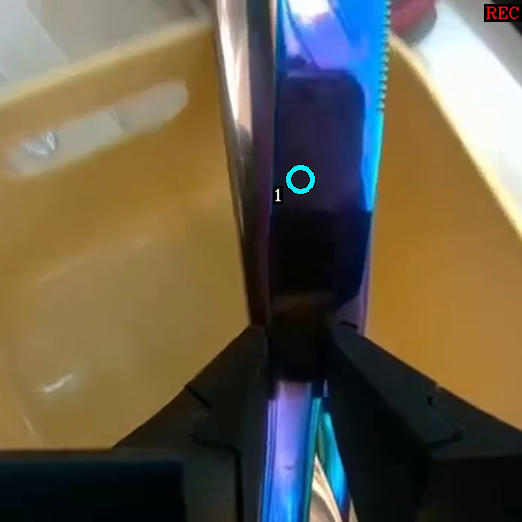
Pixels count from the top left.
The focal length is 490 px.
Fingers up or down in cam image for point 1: up
